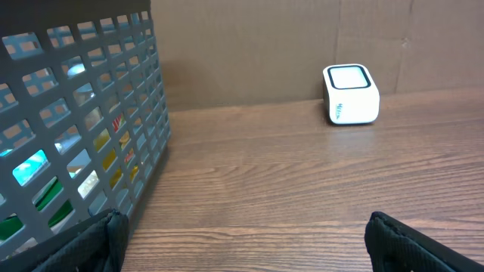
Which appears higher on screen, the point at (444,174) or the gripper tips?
the point at (444,174)
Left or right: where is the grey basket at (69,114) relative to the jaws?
left
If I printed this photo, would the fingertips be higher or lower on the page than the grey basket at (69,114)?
lower
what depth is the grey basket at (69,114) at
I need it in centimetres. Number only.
18.6
